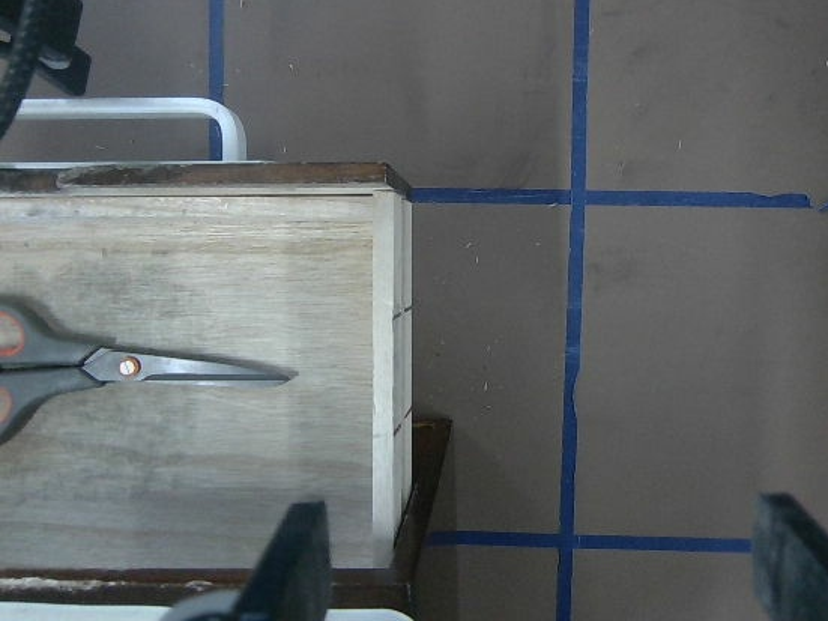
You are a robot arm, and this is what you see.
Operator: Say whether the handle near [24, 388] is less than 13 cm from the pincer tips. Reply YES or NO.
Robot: NO
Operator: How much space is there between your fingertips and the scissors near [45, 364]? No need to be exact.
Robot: 30 cm
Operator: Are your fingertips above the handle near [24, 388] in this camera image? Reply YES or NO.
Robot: NO
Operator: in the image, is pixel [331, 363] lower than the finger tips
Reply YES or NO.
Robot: NO
